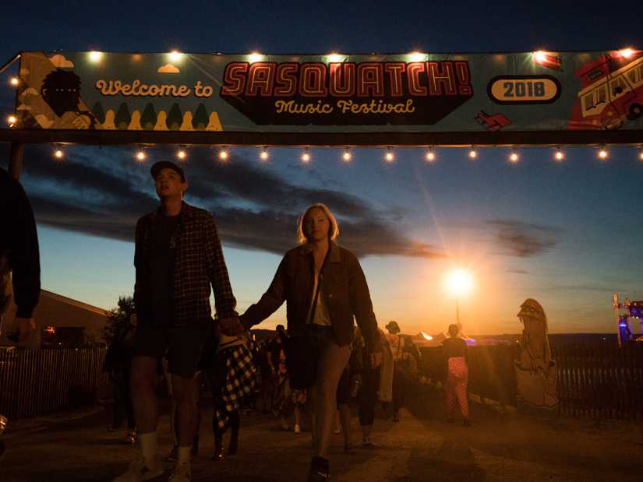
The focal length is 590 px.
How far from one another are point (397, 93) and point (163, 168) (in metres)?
6.46

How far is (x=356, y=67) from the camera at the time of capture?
1026 cm

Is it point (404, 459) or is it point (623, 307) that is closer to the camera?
point (404, 459)

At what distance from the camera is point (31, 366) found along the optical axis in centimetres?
1232

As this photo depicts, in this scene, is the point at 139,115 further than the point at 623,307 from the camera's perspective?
No

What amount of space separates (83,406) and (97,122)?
7.63 meters

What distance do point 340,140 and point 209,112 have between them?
7.65ft

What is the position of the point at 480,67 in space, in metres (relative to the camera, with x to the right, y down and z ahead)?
(2.76, -3.01, 10.09)

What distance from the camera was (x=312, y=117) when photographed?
32.9 ft

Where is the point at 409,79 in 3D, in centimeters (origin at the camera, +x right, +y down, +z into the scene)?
(152, -280, 1012)

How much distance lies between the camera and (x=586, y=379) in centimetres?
1202

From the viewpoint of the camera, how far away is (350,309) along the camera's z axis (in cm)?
440

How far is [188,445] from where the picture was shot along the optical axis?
4.09 metres

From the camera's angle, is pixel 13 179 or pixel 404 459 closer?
pixel 13 179

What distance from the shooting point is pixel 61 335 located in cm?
2793

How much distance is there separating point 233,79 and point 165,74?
1.15 metres

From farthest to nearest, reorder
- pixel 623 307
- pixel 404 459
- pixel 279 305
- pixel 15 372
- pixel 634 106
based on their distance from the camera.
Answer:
pixel 623 307 > pixel 15 372 > pixel 634 106 > pixel 404 459 > pixel 279 305

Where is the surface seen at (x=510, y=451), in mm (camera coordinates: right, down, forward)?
(2308, 2564, 7080)

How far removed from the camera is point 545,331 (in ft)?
34.0

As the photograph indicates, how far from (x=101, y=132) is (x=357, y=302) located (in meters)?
6.86

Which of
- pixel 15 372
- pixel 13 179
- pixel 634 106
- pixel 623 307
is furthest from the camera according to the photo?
pixel 623 307

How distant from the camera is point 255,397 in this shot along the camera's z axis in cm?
644

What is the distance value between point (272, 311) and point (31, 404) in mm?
9918
